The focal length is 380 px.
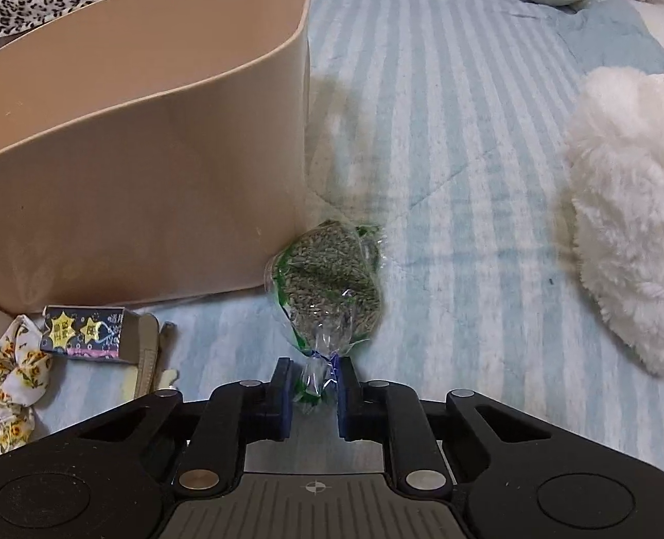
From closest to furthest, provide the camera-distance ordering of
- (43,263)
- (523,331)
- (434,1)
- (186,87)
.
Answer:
1. (186,87)
2. (43,263)
3. (523,331)
4. (434,1)

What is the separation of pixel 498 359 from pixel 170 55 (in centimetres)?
29.2

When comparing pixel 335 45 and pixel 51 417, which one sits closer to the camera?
pixel 51 417

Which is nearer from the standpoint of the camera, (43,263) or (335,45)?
(43,263)

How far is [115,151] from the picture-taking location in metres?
0.095

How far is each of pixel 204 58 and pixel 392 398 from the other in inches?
10.61

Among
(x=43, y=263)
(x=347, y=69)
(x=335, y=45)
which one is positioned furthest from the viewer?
(x=335, y=45)

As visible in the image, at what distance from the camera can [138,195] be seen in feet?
0.371

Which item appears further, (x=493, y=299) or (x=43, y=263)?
(x=493, y=299)

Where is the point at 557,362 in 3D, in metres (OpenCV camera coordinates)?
(0.109, 0.044, 0.159)

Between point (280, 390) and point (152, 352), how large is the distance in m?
0.093

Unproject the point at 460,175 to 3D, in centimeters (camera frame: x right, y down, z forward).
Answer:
(7.8, -5.8, 22.1)

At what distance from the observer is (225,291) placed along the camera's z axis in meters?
0.178

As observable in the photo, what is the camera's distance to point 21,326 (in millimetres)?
158

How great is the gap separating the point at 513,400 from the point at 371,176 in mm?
146

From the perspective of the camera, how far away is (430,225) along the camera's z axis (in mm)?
202

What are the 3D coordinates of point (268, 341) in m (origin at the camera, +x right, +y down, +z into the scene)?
(-0.029, 0.033, 0.171)

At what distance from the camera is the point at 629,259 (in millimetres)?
122

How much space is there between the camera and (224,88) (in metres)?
0.091

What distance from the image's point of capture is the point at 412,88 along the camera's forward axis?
0.275 metres

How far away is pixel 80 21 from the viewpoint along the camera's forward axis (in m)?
0.197

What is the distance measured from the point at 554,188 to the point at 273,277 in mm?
187

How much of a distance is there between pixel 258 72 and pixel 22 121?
1.013 feet
